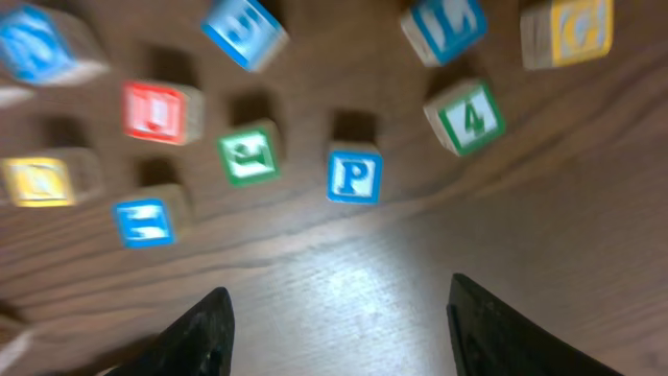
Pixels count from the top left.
### A vertical partition drawn in the image halfway between the yellow-faced cube at <567, 25> and the blue cube at <356, 166> splits the picture in two. Which part holds the yellow-faced cube at <567, 25>: left or right?
Right

### To avoid crossing, the arm entering from the image's left edge should take which object, the blue cube at <356, 166> or the yellow-faced cube at <567, 25>?
The blue cube

